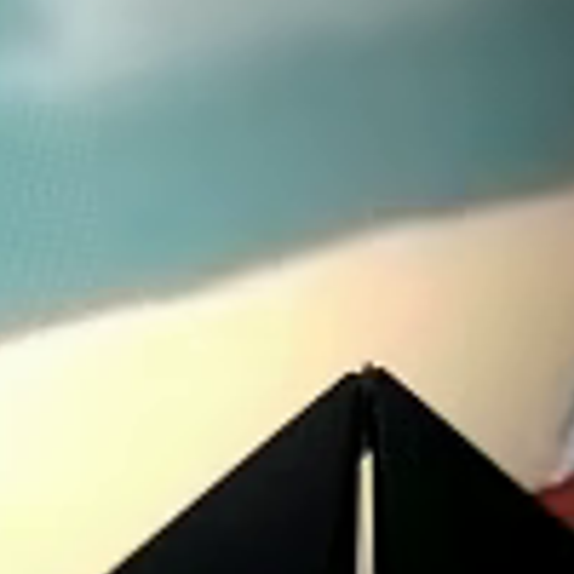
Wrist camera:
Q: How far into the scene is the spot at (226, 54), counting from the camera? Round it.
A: 36 cm
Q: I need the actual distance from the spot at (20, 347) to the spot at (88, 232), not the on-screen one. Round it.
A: 3 cm
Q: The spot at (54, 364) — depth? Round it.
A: 36 cm
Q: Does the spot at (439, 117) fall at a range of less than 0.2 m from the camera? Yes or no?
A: No
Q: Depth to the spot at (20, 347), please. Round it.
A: 36 cm
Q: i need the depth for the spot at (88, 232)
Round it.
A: 36 cm
